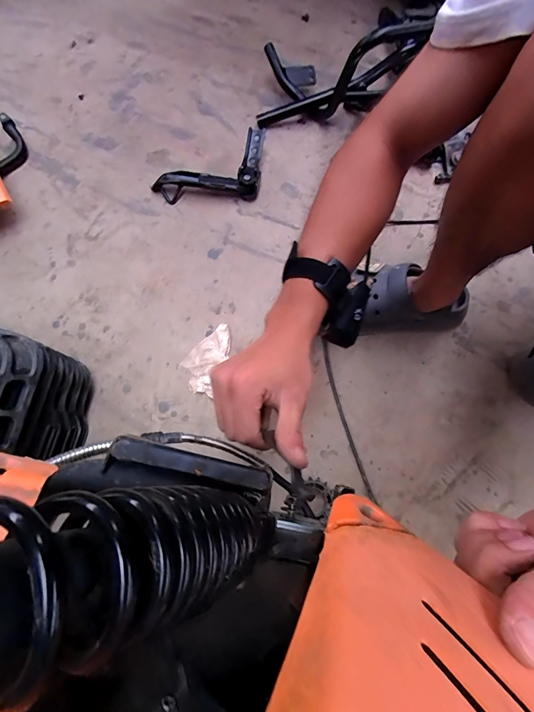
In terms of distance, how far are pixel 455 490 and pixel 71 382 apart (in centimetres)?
57.8

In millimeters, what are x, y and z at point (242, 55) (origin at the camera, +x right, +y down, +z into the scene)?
(-55, -659, 754)

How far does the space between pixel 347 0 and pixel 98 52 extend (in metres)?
0.58

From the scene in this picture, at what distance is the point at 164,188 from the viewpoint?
2.067ft

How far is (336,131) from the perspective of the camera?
0.69 m

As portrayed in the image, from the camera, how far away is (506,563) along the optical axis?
0.17 m

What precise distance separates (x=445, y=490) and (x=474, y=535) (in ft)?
1.20

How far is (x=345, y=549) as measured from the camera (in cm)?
16.5

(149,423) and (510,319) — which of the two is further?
(510,319)

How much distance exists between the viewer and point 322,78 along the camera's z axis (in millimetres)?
726

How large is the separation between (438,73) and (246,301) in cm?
37.6

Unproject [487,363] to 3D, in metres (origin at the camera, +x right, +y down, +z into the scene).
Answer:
(0.364, 0.013, 0.568)

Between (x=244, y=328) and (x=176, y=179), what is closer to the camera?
(x=244, y=328)

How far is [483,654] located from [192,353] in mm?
488

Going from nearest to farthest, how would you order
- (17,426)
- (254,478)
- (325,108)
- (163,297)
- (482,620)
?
(482,620), (254,478), (17,426), (163,297), (325,108)

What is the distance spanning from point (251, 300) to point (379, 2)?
79.0cm

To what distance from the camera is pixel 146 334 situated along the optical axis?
0.57 meters

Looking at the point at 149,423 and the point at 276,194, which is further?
the point at 276,194

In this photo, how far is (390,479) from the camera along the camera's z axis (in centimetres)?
51.9

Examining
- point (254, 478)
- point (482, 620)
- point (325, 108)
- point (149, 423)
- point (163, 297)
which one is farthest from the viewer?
point (325, 108)

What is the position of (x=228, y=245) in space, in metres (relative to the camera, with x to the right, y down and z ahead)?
(-0.069, -0.196, 0.613)

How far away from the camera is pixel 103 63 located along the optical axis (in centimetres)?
72.6

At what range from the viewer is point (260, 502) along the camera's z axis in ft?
0.65
